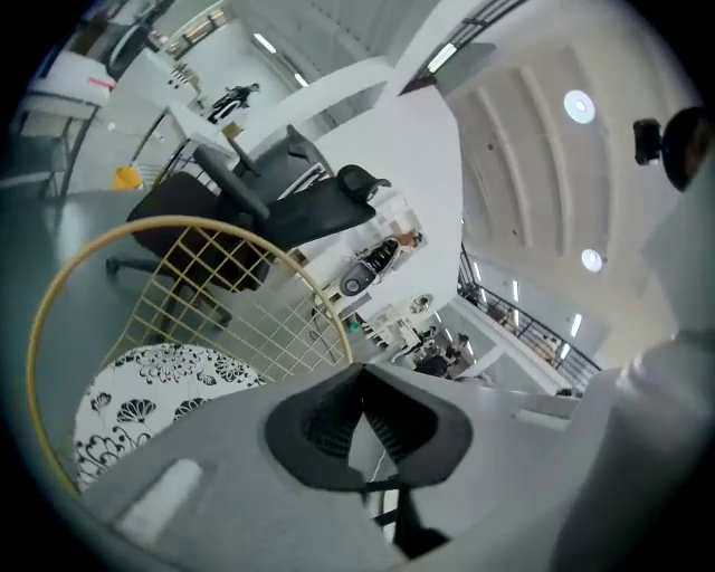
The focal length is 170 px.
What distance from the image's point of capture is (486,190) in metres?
4.615

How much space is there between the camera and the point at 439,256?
9.426ft

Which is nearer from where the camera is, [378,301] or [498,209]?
[378,301]

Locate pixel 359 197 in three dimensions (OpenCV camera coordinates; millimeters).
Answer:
(-2, -340, 628)

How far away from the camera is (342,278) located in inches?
74.36

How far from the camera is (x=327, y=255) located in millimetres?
2014

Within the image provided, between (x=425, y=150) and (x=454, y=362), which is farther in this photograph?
(x=454, y=362)

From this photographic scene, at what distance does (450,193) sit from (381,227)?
143.0 cm

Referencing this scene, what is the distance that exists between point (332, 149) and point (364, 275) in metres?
1.818

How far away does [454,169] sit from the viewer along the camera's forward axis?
7.638 ft

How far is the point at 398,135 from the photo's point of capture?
2.012 metres

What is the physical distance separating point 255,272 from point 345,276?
4.450 ft

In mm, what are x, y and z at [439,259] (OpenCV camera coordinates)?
(1458, -418, 2902)

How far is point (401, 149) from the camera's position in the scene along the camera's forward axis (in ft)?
6.868

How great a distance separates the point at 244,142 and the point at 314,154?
0.811 m

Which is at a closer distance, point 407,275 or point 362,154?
point 362,154

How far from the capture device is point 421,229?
2.519 metres
